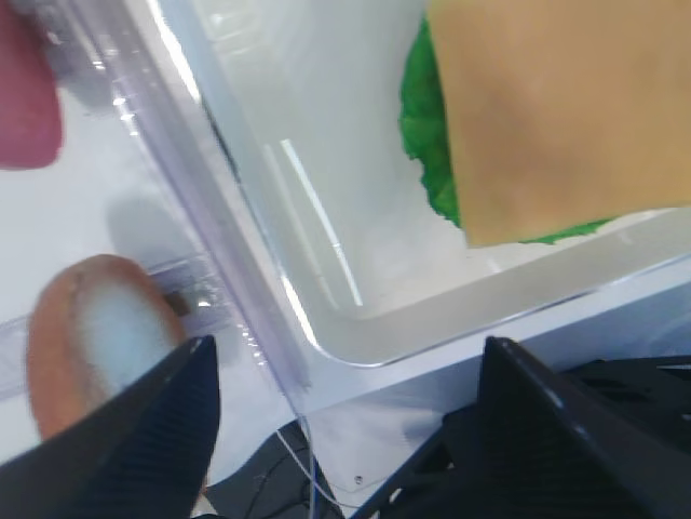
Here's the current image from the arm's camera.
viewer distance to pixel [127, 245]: 23cm
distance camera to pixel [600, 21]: 17cm
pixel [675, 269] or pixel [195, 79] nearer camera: pixel [195, 79]
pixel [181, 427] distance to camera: 10cm
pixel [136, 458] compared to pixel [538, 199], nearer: pixel [136, 458]
